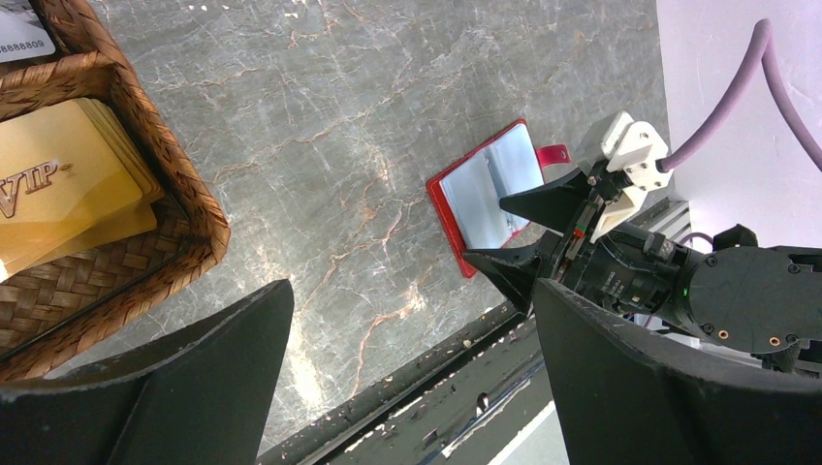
Q1. is the wicker basket seen at (70, 300) within 8.8 centimeters of the gripper fingertips, measured straight-line? Return JSON.
A1. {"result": false}

Q2. Is the pale credit card seen at (26, 43) to be moved right or left in the image to line up with the gripper, which stays still? Return JSON.
A2. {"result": "right"}

Q3. in the photo, does the wicker basket seen at (70, 300) have to go down or up to get to the pale credit card seen at (26, 43)? Return JSON.
A3. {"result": "up"}

